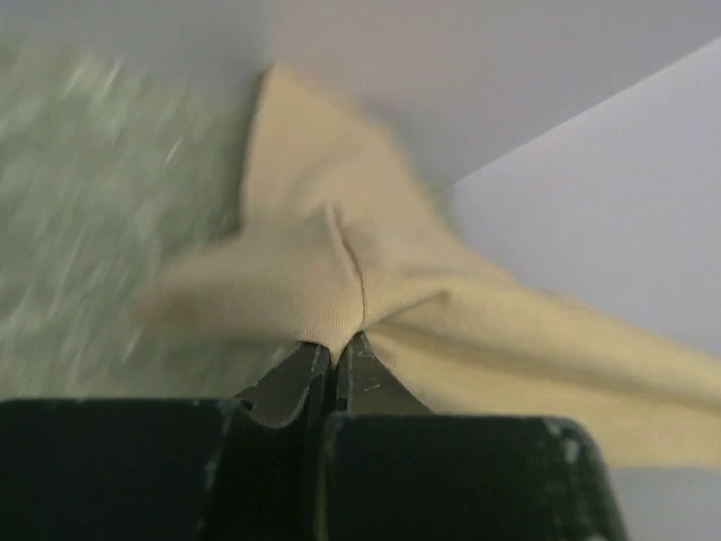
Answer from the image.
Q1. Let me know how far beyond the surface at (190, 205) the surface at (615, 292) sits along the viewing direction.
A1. By about 252 millimetres.

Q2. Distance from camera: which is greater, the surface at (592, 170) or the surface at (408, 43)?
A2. The surface at (592, 170), it's more distant.

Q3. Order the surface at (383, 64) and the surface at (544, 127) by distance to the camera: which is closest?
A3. It looks like the surface at (383, 64) is nearer.

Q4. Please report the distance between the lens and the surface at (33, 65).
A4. Around 424 millimetres.

